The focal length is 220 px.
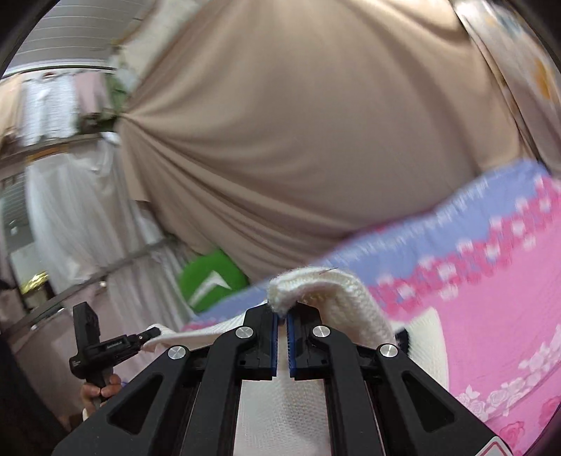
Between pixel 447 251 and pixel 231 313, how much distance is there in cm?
78.8

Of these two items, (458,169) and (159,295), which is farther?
(159,295)

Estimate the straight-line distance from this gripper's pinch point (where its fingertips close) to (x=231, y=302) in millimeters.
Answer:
866

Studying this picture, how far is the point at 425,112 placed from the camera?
1.479ft

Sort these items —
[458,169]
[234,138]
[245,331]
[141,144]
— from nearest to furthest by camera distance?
[245,331]
[458,169]
[234,138]
[141,144]

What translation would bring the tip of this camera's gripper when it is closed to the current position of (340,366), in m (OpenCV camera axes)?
(0.020, 0.008, -0.068)

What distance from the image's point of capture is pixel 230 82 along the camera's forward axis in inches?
22.94

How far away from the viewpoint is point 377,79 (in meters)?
0.462

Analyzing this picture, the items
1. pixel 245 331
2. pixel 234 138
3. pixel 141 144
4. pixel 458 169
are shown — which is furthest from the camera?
pixel 141 144

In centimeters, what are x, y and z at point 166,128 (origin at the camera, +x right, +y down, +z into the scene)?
(-48.5, -46.3, 75.9)

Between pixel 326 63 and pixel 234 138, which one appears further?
pixel 234 138

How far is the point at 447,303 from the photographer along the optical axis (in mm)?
256

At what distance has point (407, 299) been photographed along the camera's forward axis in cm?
33.3

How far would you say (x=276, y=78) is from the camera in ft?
1.762

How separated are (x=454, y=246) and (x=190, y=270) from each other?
3.679 ft

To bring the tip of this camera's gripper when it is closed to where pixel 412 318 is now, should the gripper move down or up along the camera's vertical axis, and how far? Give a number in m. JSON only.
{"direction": "down", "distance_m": 0.099}

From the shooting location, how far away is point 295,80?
1.734 feet

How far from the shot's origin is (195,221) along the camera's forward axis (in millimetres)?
1001

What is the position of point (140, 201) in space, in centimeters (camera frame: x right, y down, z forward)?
(-78.7, -19.4, 104.3)

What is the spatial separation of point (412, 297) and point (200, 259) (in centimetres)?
100.3

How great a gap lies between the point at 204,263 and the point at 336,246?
66.1 cm

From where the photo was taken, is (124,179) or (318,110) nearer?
(318,110)

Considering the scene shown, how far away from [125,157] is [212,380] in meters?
1.325

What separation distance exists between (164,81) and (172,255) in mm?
921

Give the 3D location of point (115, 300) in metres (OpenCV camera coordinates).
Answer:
(-0.765, 0.306, 0.766)

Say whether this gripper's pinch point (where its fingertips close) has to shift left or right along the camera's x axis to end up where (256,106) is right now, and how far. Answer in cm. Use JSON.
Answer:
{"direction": "left", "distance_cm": 7.0}

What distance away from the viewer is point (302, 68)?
1.660 feet
